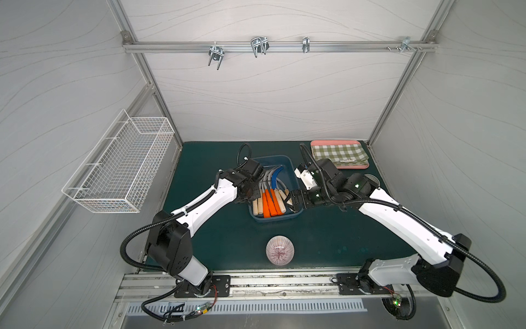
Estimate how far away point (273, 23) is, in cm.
77.6
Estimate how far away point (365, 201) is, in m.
0.466
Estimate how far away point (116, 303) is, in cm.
71.9
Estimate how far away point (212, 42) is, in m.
0.792
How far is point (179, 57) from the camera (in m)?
0.873
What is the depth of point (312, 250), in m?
0.841
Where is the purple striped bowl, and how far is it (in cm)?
(280, 250), 82.4 cm
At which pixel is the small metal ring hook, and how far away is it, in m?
(306, 46), 0.792 m
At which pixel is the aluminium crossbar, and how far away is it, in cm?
(416, 45), 81.2 cm
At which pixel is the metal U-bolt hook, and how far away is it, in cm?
(259, 44), 78.4 cm
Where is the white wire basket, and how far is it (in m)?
(117, 175), 0.692 m
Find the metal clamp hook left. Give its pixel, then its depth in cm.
(216, 52), 81.1 cm
